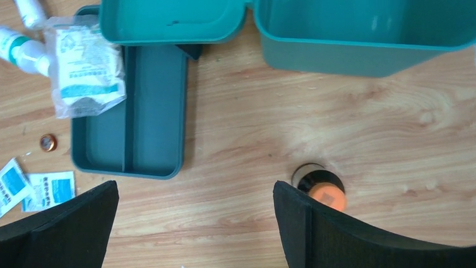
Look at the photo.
sideways offset the small orange cap vs gripper
Roughly is fine.
Should be 11 centimeters right.
Along the approach direction, how far is the orange-topped vial past the fingertips? Roughly is fine.
That'd be 6 centimeters.
Determine the axial distance between the fingertips and the small orange cap. Roughly is fine.
The small orange cap is 4 centimeters ahead.
